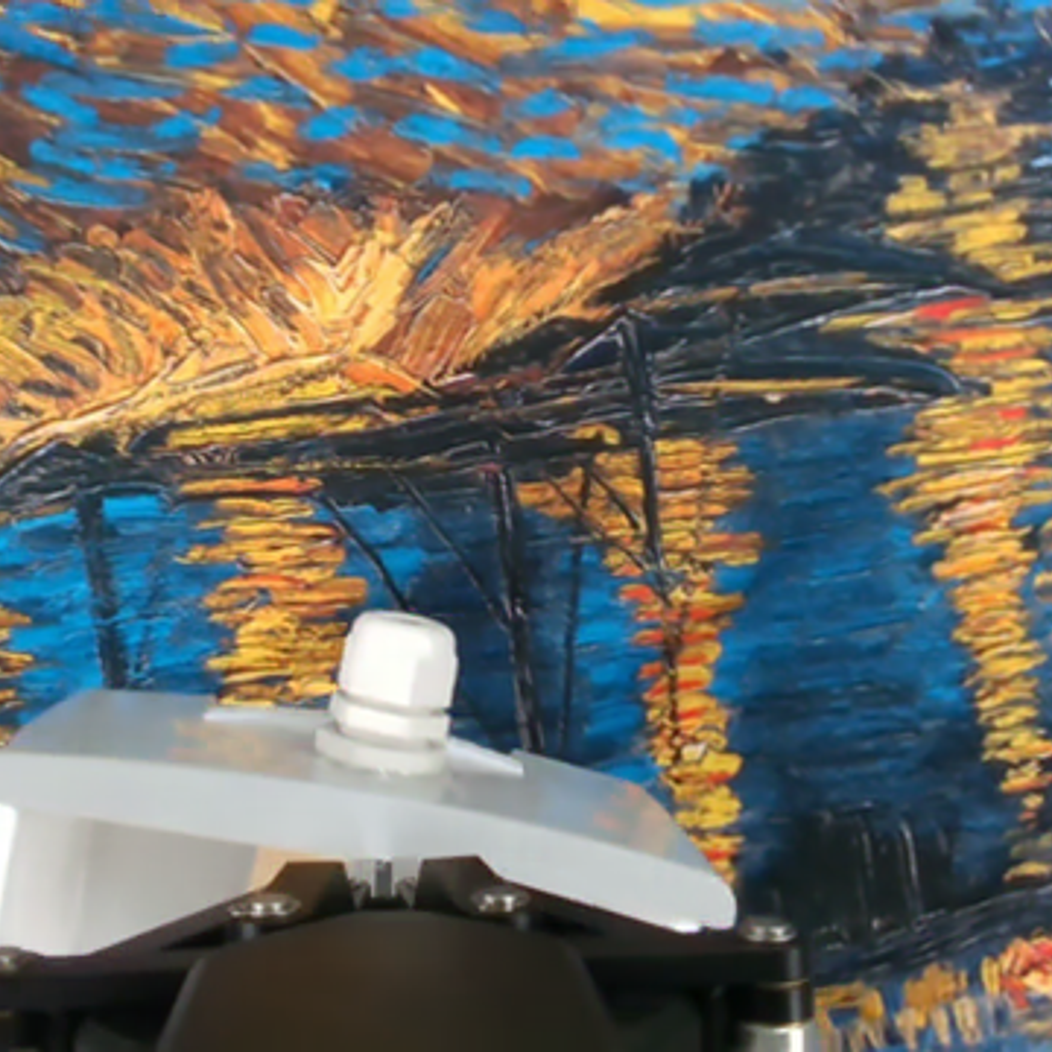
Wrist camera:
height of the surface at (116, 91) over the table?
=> It's 0.0 centimeters up.
